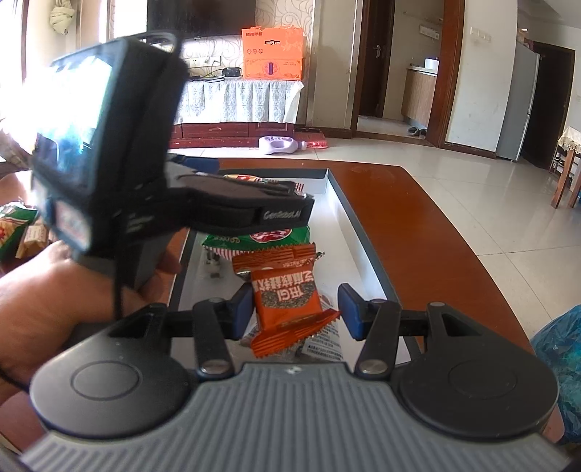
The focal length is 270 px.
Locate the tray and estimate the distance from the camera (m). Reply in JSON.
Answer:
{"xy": [342, 233], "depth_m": 0.344}

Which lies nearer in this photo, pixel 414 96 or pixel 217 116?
pixel 217 116

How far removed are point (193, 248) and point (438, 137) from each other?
303.5 centimetres

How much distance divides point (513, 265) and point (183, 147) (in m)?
2.476

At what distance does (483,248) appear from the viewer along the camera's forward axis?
1.170 meters

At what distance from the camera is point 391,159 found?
83.48 inches

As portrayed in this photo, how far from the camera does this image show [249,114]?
194.2 cm

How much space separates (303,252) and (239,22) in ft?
8.095

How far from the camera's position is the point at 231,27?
6.000 feet

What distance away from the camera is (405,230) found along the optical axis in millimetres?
366

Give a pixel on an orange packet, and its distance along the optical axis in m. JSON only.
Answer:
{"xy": [286, 297], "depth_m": 0.131}

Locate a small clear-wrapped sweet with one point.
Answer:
[213, 263]

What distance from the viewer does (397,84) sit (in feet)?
11.306

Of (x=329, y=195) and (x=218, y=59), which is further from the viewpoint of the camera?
(x=218, y=59)

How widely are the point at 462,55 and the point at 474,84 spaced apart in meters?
0.376

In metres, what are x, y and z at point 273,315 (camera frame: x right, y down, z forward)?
(-0.010, 0.044, 0.124)

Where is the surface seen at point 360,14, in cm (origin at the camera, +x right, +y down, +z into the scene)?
(57.5, -186.7, 181.6)

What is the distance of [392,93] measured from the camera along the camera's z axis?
3537 mm

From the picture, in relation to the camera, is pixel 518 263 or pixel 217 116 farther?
pixel 217 116

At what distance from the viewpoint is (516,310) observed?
2.670 feet
